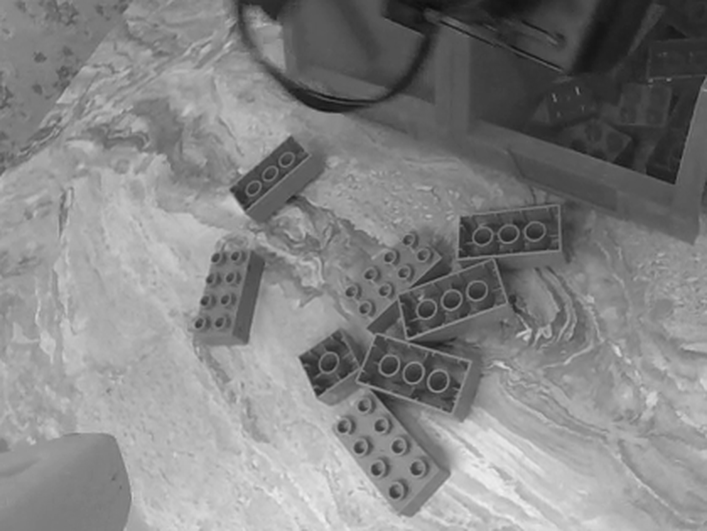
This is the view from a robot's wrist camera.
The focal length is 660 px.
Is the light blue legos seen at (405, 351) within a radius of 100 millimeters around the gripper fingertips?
no

